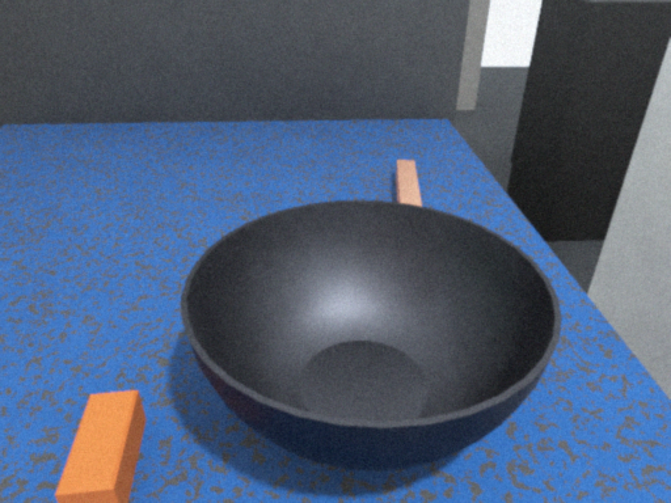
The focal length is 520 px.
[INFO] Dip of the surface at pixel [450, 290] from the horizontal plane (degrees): 60
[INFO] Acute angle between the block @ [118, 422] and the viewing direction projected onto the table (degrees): 8
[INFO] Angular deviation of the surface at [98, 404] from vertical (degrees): 90
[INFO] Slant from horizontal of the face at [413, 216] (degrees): 83
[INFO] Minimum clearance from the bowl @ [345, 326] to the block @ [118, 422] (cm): 4
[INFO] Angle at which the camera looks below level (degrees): 32
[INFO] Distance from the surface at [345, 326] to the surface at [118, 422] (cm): 15
